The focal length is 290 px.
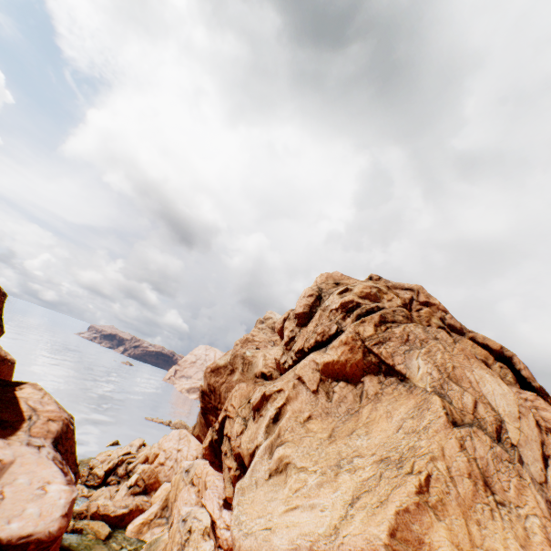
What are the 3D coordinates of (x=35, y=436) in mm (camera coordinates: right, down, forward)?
(-18005, 12218, 21567)

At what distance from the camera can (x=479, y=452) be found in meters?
17.6

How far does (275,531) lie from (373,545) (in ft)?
15.1

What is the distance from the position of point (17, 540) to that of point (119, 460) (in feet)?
119

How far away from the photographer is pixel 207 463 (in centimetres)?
3535

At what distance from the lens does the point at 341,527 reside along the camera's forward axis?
46.2 feet

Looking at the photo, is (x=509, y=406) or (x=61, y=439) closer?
(x=509, y=406)

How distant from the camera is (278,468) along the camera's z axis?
17675 mm

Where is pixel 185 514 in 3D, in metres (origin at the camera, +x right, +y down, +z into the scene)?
(-9.22, 24.55, 29.80)

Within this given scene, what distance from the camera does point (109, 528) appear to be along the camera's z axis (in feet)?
113

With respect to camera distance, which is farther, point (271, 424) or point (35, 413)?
point (35, 413)

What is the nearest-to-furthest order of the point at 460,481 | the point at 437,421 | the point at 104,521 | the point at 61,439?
the point at 460,481 < the point at 437,421 < the point at 61,439 < the point at 104,521

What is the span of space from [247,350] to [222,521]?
17.4m

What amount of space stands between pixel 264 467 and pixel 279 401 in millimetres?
4442

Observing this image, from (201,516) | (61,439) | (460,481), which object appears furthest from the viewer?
(201,516)

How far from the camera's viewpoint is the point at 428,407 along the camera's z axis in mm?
19287

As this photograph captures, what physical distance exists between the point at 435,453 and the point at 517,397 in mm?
10907

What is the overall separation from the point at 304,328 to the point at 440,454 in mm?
13591

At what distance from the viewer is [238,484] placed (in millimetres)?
17070

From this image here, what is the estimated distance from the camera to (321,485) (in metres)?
16.1

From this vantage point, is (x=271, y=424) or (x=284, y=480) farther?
(x=271, y=424)

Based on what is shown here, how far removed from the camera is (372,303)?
27067mm

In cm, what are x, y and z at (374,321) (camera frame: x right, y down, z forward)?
(841, 404, 2497)
